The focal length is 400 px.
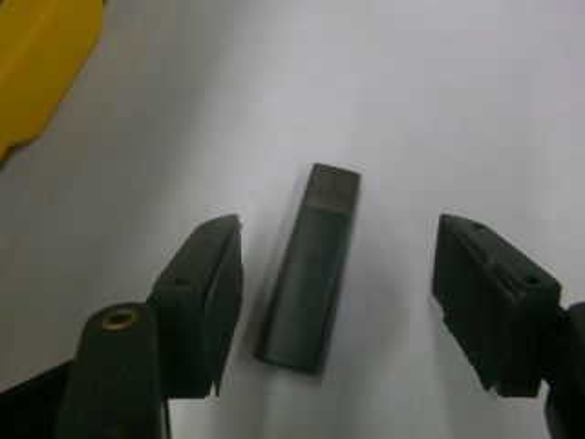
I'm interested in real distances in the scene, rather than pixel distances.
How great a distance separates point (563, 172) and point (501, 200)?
0.085ft

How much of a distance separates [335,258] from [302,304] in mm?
16

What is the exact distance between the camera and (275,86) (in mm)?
145

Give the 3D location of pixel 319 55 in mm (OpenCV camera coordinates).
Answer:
(10, -62, 150)

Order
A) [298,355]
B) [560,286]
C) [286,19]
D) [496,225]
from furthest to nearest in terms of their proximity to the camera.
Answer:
[286,19] > [496,225] > [298,355] > [560,286]

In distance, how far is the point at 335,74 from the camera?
14.7 centimetres

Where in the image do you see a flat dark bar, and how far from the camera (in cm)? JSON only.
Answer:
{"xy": [309, 267], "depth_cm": 11.3}

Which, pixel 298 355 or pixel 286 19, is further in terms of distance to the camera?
pixel 286 19

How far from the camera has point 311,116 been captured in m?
0.14

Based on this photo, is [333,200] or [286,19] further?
[286,19]

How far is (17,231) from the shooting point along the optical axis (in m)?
0.12

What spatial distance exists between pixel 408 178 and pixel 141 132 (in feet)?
0.30

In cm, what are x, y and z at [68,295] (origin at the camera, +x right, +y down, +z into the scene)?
(-6.6, 2.2, 11.7)

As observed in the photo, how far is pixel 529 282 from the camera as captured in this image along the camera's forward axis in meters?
0.07

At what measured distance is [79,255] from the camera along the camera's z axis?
12.1cm

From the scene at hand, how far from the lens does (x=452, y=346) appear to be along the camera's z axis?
113mm

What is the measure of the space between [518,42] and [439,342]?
4.83 inches

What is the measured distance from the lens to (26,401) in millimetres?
59
